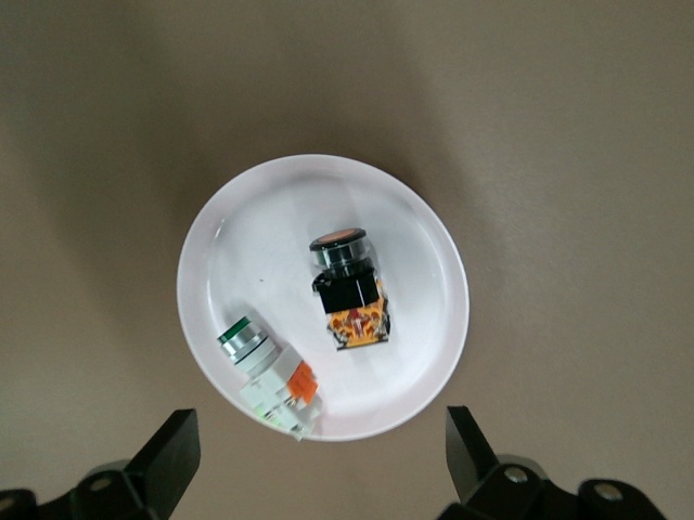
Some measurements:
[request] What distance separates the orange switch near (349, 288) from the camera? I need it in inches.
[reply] 9.5
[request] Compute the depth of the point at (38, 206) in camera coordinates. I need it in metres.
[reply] 0.298
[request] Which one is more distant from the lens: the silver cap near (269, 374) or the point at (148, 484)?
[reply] silver cap near (269, 374)
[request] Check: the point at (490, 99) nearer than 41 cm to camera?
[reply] yes
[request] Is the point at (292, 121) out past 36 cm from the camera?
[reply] no
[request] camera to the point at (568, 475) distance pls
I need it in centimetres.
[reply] 27.7
